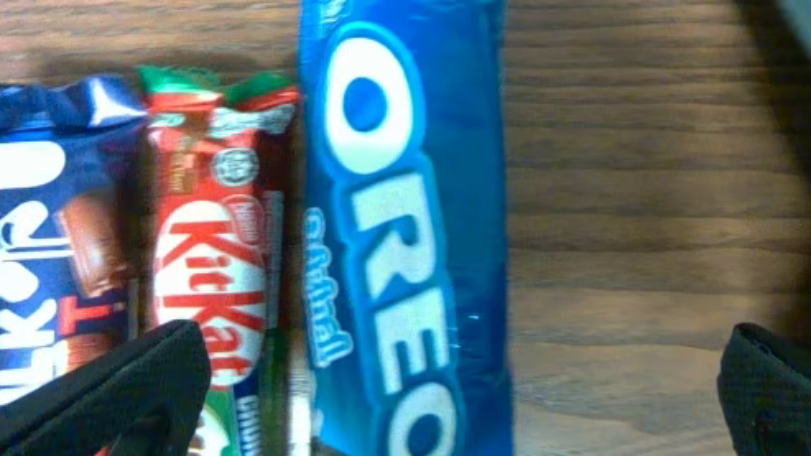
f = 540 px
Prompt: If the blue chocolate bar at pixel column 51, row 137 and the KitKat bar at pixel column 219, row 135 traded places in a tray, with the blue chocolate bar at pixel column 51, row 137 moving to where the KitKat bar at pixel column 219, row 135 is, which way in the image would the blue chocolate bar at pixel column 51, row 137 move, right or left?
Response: right

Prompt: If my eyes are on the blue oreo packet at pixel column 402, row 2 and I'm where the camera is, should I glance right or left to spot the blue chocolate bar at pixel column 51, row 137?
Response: left

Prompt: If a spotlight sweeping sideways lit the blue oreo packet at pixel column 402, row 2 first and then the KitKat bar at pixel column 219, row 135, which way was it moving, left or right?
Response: left

